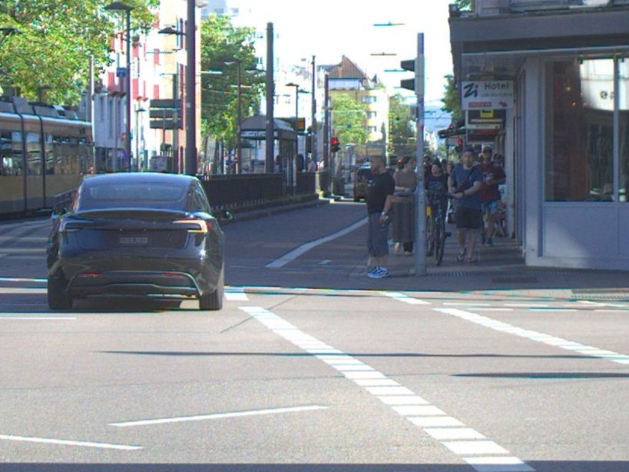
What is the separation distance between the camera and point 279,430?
14593 mm

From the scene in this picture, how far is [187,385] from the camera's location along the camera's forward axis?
59.0 feet

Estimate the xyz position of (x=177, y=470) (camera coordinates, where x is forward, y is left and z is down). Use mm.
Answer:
(12523, 651, 1105)

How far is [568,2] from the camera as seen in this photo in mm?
38492

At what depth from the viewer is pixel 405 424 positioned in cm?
1490

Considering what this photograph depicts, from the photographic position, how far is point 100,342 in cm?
2366

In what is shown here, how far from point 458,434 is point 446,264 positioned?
2392 centimetres

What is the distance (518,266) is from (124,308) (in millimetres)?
17314

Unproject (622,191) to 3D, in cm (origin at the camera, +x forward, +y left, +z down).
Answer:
(4677, -542, -78)

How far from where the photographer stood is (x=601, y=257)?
128 ft

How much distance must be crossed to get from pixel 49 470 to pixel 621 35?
83.3 feet

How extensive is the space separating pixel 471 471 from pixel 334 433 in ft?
6.71

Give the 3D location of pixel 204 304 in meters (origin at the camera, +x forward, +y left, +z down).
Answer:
(26.37, 1.10, 0.69)

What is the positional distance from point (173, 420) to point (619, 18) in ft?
76.1

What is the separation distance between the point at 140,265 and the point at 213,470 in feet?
45.2

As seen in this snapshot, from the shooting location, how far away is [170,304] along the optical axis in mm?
26272

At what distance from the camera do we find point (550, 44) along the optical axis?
3806 centimetres

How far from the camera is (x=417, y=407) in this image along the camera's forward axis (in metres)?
15.9
